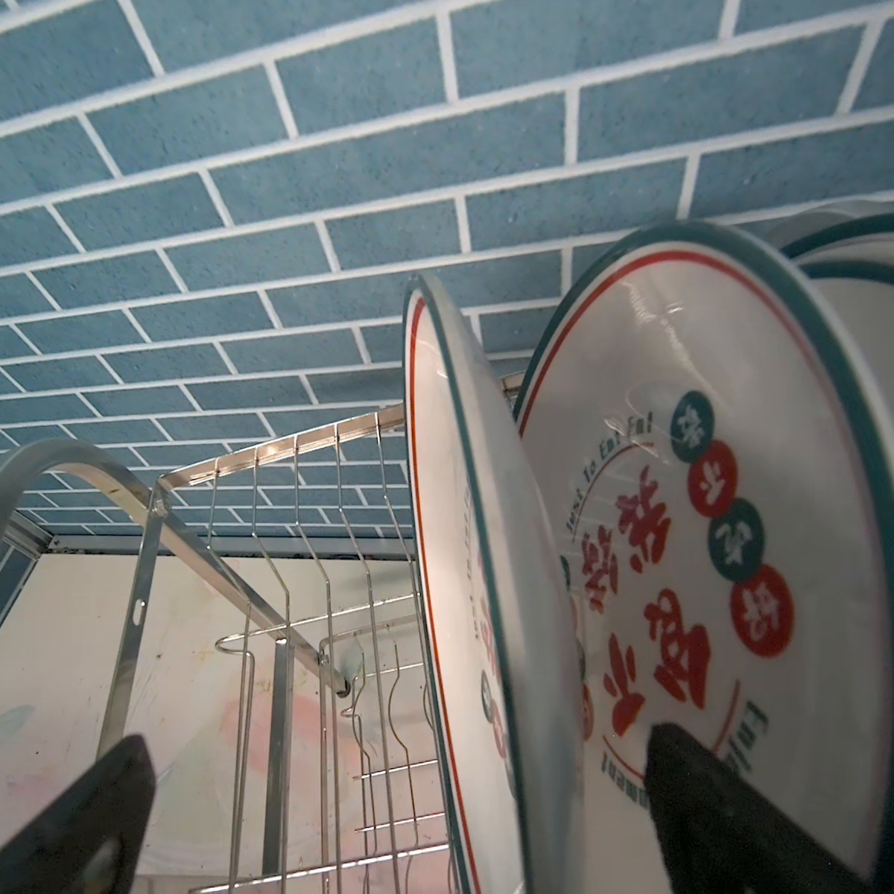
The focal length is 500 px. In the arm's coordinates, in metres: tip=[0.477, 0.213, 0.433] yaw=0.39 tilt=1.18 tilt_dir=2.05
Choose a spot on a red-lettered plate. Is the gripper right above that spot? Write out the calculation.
Red-lettered plate: at (712, 503)
Where the gripper would land: (466, 834)
Offset right in the image ≈ 0.080 m
Offset up in the image ≈ 0.053 m
Image right, in the arm's axes = (cos(yaw), sin(yaw)) = (cos(0.39), sin(0.39)) = (0.925, 0.380)
Image up, in the arm's axes = (-sin(yaw), cos(yaw)) = (-0.380, 0.925)
Move = offset right × image right + offset up × image up = 0.080 × (0.925, 0.380) + 0.053 × (-0.380, 0.925) = (0.054, 0.079) m
Target = tip + move = (0.477, 0.213) + (0.054, 0.079) = (0.531, 0.292) m
Distance to move = √(0.054² + 0.079²) = 0.096 m
Lined up (within 0.02 m)? 0.096 ≥ 0.02, so no
